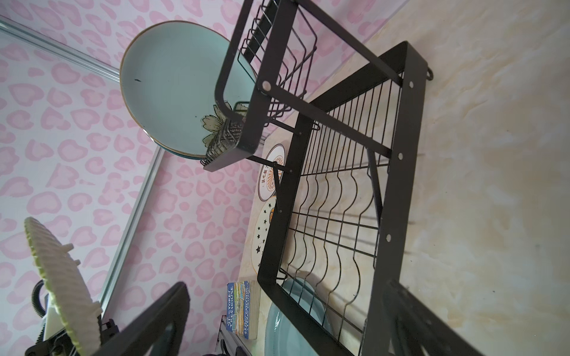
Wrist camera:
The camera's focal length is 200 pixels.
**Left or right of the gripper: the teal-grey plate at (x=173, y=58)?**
Going by the photo, left.

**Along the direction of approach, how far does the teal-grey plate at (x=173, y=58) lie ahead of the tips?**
Around 0.28 metres to go.

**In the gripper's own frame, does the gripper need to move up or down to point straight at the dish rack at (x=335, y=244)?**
You'd move down.

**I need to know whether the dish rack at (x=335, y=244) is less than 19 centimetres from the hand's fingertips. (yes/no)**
no

